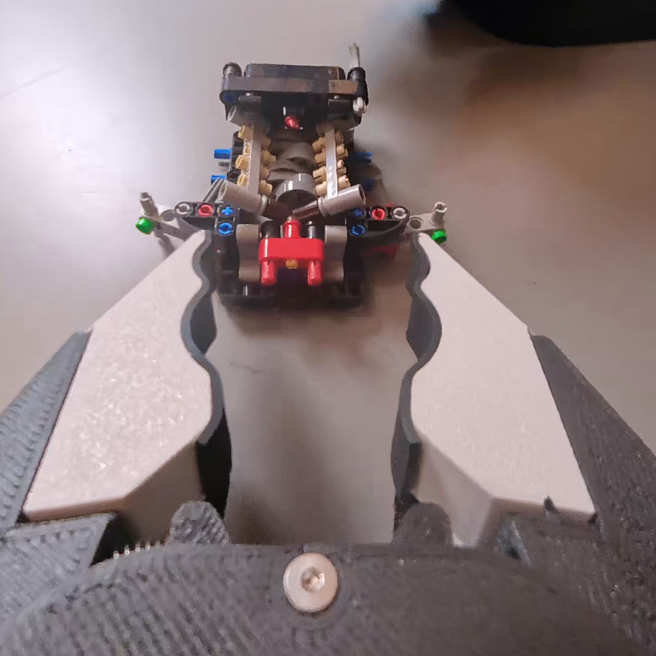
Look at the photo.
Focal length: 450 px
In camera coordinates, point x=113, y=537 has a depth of 62 millimetres.
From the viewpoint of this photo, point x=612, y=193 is 210 millimetres away.
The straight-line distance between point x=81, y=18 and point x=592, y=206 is 288 millimetres.
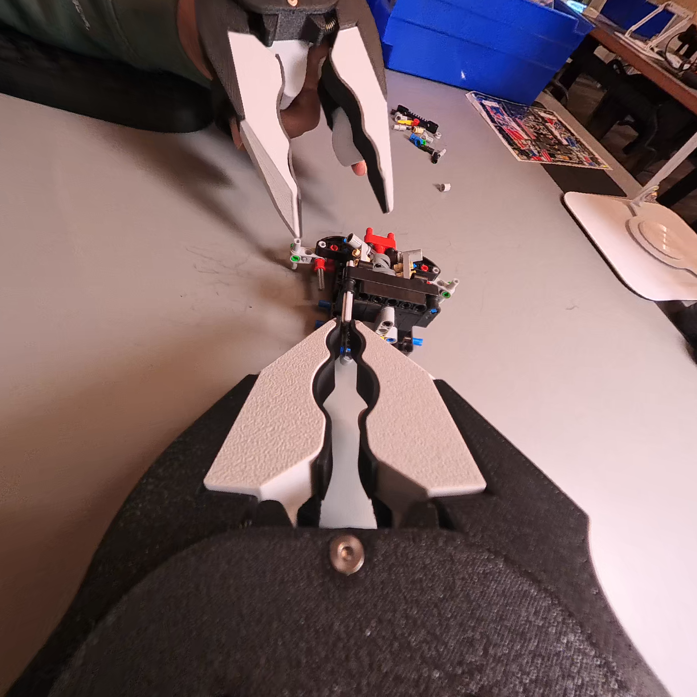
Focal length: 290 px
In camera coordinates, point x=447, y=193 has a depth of 305 millimetres.
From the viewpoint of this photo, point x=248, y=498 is 62 millimetres away.
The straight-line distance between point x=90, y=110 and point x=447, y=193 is 313 millimetres.
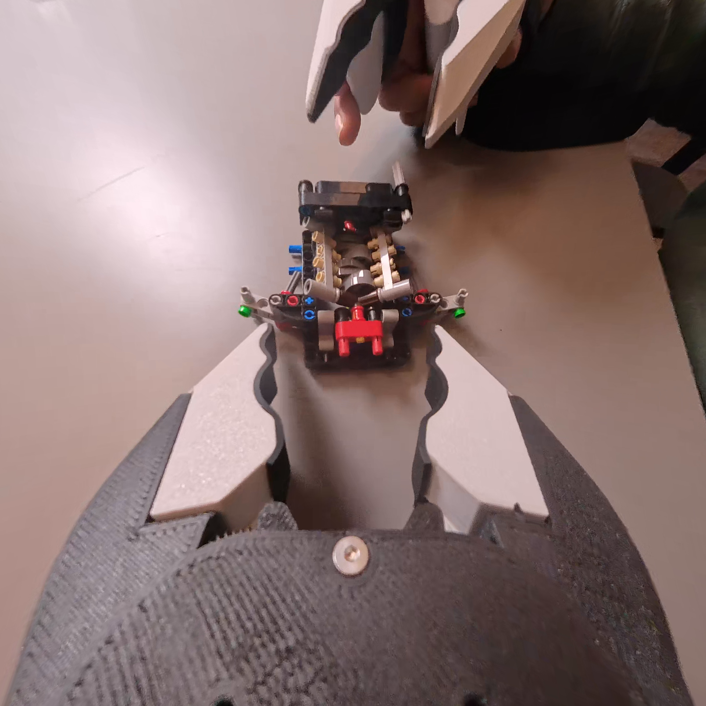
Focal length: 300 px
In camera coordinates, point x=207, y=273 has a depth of 174 millimetres.
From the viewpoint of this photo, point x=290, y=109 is 229 millimetres away.
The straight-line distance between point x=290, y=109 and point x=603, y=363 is 284 millimetres.
